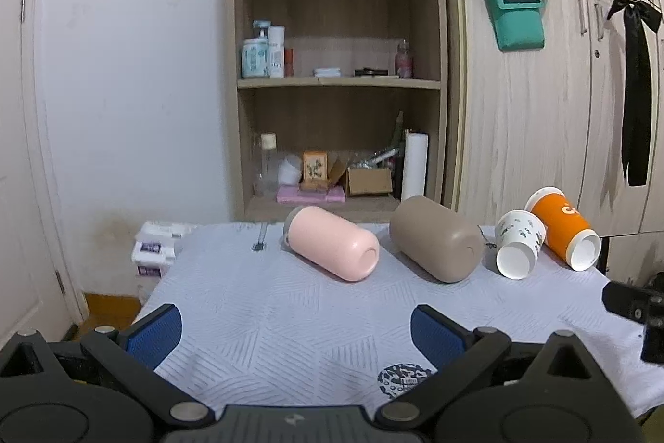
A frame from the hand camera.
<question>With the gripper opened to 4.6 cm, will the pink cup @ [331, 244] fit between the fingers?</question>
<answer>No.</answer>
<question>Estimate depth: the taupe cup @ [434, 238]. Give it in centimeters.</question>
<answer>About 35.5 cm from the camera.</answer>
<question>Depth estimate for the wardrobe, please. Give it in centimeters.</question>
<answer>It's 64.0 cm away.</answer>
<question>Please compute the straight-line distance between the orange paper cup @ [563, 235] and the pale blue-grey cloth @ [287, 311]. Give it in centimeters.</question>
<answer>Just about 38.2 cm.</answer>
